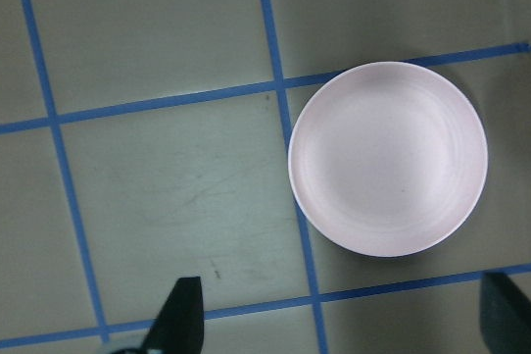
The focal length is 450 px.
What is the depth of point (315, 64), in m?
0.47
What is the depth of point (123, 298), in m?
0.51
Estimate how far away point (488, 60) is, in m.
0.47
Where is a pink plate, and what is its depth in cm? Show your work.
Location: (388, 150)
Opposite edges: (318, 229), (457, 89)
Size in pixels = √((457 - 318)² + (229 - 89)²) = 197 px
True size ≈ 20.0 cm
Depth = focal length × true size / size in pixels = 450 × 20.0 / 197 = 45.7 cm
